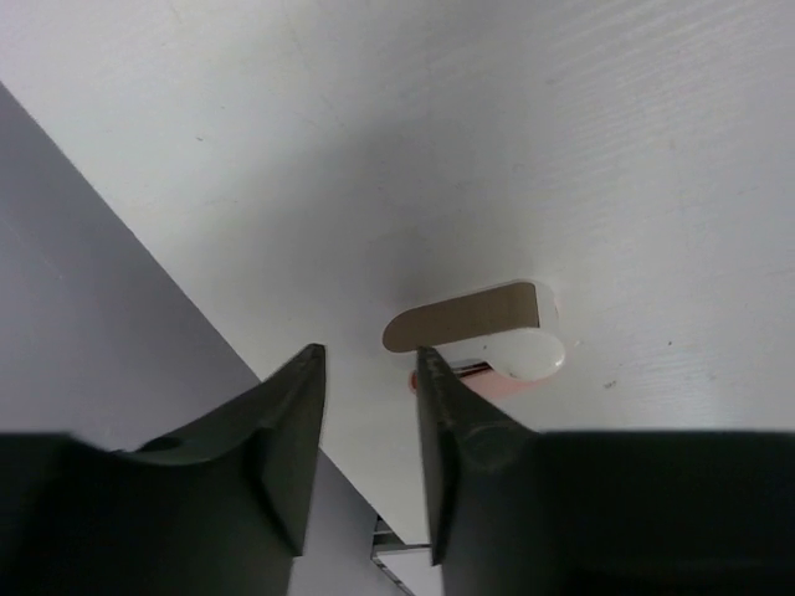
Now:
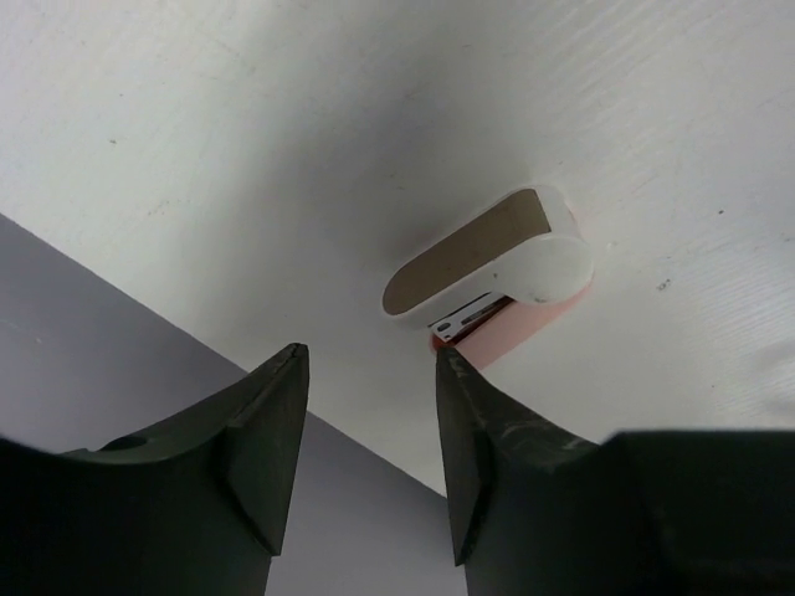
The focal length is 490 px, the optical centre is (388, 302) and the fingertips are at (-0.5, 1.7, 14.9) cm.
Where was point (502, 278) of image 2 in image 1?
[489, 351]
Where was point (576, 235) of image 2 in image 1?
[557, 333]
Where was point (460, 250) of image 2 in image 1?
[461, 315]
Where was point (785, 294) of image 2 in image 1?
[698, 418]
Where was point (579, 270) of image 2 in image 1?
[551, 362]
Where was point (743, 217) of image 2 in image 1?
[684, 352]
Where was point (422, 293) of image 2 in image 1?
[420, 341]
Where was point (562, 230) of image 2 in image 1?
[547, 327]
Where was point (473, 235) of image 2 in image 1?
[476, 306]
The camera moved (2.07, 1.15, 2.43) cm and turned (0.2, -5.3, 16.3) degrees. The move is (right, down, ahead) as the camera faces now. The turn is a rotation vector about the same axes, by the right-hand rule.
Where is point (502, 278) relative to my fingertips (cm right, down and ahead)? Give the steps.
Match in image 1: (489, 351)
Lens distortion: small
With the camera's turn undone = (489, 351) rotated by (-0.2, 5.3, -16.3) degrees = (547, 316)
Disparity in x = 547 - 502 = 45 px
Pixels from centre = 547 - 388 = 159 px
Depth = (focal length · move right - pixels from centre · move ahead) / disparity = (490 · 2.07 - 159 · 2.43) / 45 = (1014.3 - 386.37) / 45 = 627.93 / 45 = 14.0 cm
Right of the camera = (x - centre x) · depth / focal length = (502 - 388) · 14.0 / 490 = 3.3 cm
Down from the camera = (y - centre y) · depth / focal length = (278 - 302) · 14.0 / 490 = -0.7 cm
Offset = (right, down, depth) - fingertips = (3.3, -0.7, 14.0) - (-0.5, 1.7, 14.9) = (3.8, -2.4, -0.9) cm
If I closed now, would that point be between the fingertips? no
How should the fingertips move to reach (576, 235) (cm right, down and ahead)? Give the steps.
Match in image 1: (557, 333)
Lens distortion: small
With the camera's turn undone = (557, 333) rotated by (-0.2, 5.3, -16.3) degrees = (611, 279)
Disparity in y = 279 - 235 = 44 px
Pixels from centre = 279 - 302 = -23 px
Depth = (focal length · move down - pixels from centre · move ahead) / disparity = (490 · 1.15 - (-23) · 2.43) / 44 = (563.5 - (-55.89)) / 44 = 619.39 / 44 = 14.1 cm
Right of the camera = (x - centre x) · depth / focal length = (576 - 388) · 14.1 / 490 = 5.4 cm
Down from the camera = (y - centre y) · depth / focal length = (235 - 302) · 14.1 / 490 = -1.9 cm
Offset = (right, down, depth) - fingertips = (5.4, -1.9, 14.1) - (-0.5, 1.7, 14.9) = (5.9, -3.6, -0.8) cm
If I closed now, would that point be between the fingertips? no
